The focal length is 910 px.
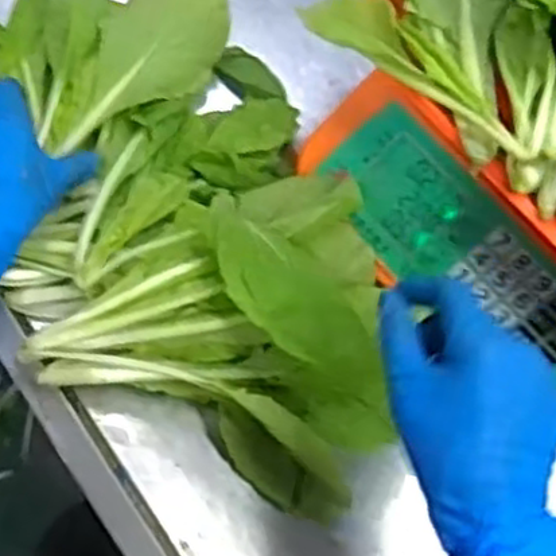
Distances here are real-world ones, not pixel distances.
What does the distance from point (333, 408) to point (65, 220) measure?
0.206 metres

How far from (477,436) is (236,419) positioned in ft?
0.591

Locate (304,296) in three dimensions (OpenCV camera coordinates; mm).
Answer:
(15, 10, 531)

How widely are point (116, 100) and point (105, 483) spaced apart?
9.53 inches

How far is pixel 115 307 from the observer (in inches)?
20.84

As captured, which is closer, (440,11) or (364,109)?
(440,11)

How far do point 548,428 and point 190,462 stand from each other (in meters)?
0.224

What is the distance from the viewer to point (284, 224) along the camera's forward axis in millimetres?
552

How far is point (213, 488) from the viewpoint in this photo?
1.860 ft

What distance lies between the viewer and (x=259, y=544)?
0.565 metres

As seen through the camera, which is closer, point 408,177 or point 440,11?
point 440,11

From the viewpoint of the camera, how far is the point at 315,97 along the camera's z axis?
0.646m

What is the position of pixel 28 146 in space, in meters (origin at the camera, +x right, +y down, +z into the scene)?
(-0.152, -0.080, 0.540)

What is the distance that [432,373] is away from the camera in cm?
43.4

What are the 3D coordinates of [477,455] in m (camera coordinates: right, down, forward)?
(0.086, 0.077, 0.416)

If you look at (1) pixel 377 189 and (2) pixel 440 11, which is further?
(1) pixel 377 189

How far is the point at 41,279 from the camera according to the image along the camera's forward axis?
0.566 metres

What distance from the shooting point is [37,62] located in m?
0.607

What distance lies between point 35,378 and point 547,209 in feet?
1.001

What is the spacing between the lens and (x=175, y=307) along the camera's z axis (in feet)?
1.744

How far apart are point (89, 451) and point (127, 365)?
56 millimetres
